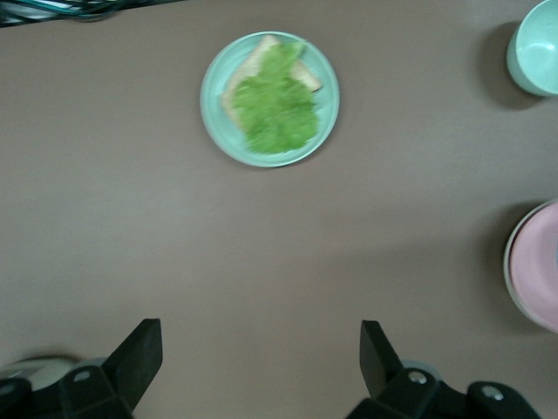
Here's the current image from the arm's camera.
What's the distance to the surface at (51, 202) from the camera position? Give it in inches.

20.7 inches

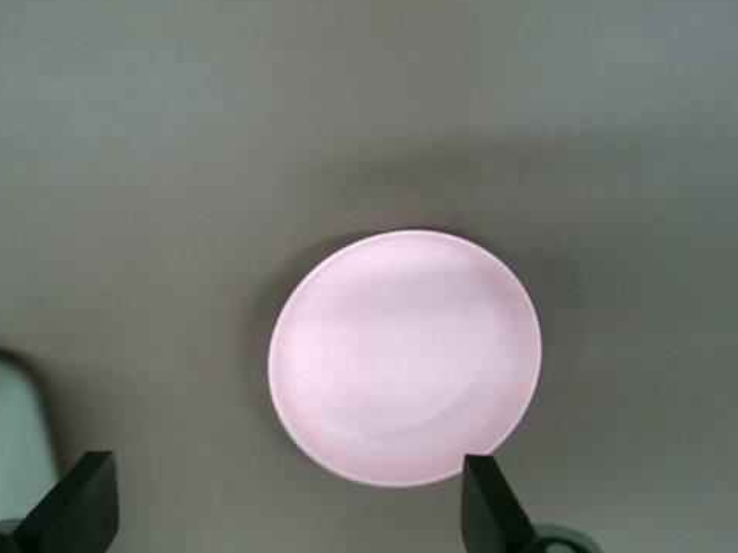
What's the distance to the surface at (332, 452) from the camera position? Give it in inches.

18.1 inches

